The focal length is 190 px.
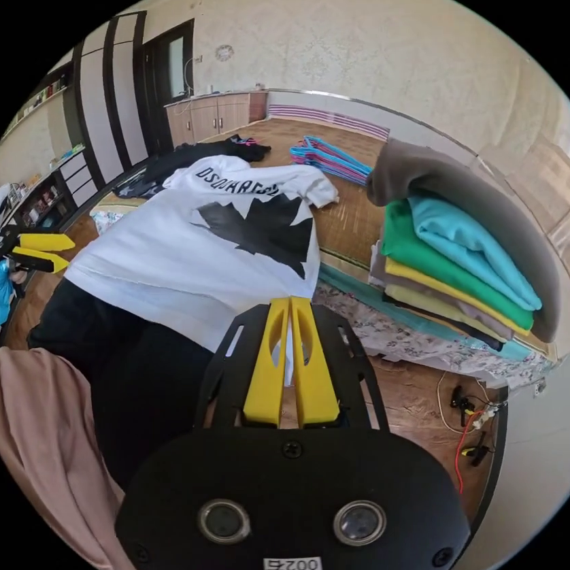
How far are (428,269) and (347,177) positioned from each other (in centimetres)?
62.1

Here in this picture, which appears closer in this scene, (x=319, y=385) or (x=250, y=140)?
(x=319, y=385)

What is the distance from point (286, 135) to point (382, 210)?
1098 millimetres

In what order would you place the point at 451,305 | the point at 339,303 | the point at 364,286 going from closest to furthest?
the point at 451,305 → the point at 364,286 → the point at 339,303

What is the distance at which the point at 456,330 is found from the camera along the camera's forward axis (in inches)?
12.32

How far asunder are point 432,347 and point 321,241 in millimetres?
481

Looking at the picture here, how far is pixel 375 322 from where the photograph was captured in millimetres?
482

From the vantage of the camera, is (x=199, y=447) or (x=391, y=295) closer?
(x=199, y=447)

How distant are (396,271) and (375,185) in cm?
13.5

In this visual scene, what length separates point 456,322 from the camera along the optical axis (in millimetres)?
295

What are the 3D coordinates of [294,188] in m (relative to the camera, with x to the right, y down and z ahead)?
(0.026, -0.271, 0.500)

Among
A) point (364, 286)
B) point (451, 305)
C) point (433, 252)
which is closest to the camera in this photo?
point (433, 252)

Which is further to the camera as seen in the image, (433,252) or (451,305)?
(451,305)

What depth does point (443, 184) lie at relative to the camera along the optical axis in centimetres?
14.7

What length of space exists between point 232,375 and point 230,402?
0.012 meters

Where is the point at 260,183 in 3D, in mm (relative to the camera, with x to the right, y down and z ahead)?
(-71, -291, 507)

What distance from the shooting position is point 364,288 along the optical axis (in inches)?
15.85

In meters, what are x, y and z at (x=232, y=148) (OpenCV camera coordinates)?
(-0.228, -0.593, 0.696)

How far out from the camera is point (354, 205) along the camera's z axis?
57.2cm

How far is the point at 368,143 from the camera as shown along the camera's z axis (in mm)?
1331

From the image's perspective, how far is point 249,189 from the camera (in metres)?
0.505

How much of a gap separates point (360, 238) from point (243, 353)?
47.5cm

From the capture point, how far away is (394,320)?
0.442m
